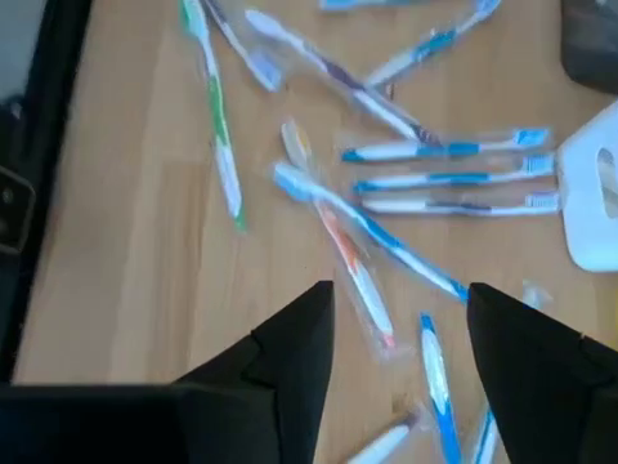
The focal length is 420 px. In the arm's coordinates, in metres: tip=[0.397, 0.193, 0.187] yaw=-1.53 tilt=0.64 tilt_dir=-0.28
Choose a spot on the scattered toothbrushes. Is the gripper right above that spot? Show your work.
Scattered toothbrushes: pixel (452, 179)
Spot straight below the gripper: (318, 321)
Error right in the picture ≈ 0.107 m
Error up in the picture ≈ 0.115 m
Picture right, in the arm's axes = (cos(yaw), sin(yaw)) = (cos(-1.53), sin(-1.53)) = (0.041, -0.999)
Picture up, in the arm's axes = (-sin(yaw), cos(yaw)) = (0.999, 0.041)
Move = error right * picture right + error up * picture up = 0.107 * (0.041, -0.999) + 0.115 * (0.999, 0.041) = (0.119, -0.102) m
Target = tip + move = (0.397, 0.193) + (0.119, -0.102) = (0.516, 0.091) m
Distance to move = sqrt(0.119^2 + (-0.102)^2) = 0.157 m
Lined up (within 0.02 m)? 0.157 >= 0.02, so no
